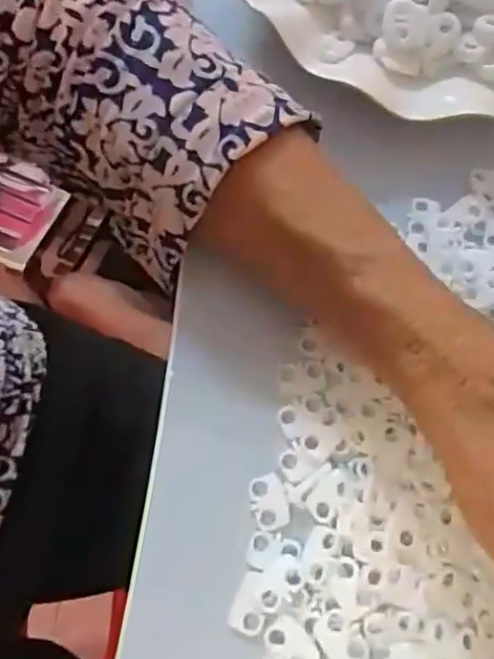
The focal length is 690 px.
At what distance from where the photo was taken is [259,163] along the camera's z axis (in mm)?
231

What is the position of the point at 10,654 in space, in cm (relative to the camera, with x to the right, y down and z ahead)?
(-15.0, 20.6, 49.0)

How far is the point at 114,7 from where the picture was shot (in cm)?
24.6

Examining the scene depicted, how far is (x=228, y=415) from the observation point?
259mm

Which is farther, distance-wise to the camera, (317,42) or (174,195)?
(317,42)

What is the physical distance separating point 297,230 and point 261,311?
5.0 centimetres

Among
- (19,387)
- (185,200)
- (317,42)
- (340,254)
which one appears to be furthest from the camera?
(19,387)

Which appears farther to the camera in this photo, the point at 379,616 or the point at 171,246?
the point at 171,246

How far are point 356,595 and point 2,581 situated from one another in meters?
0.34

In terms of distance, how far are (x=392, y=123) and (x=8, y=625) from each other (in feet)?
1.35

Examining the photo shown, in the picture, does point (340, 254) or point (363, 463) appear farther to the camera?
point (363, 463)

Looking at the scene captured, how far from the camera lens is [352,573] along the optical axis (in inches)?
9.46

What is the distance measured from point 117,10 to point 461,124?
0.455 feet

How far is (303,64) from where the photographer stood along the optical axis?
28.0cm

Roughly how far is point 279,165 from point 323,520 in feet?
0.40

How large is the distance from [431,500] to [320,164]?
0.12 metres

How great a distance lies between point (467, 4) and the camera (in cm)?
27.5

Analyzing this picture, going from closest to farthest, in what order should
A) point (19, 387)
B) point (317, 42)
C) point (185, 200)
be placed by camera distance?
1. point (185, 200)
2. point (317, 42)
3. point (19, 387)

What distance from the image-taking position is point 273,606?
0.784 feet

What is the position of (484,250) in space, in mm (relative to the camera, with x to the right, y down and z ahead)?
(96, -32, 268)

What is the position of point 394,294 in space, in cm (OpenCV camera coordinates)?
(4.6, -1.1, 21.1)

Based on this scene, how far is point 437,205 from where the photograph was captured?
277 millimetres

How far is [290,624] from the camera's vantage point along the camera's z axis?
0.777 feet
